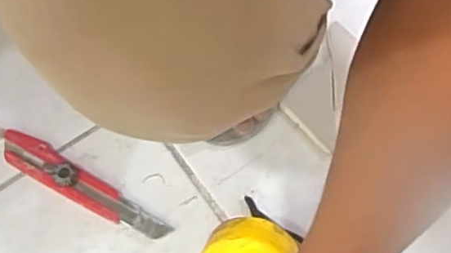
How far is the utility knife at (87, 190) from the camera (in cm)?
52.6
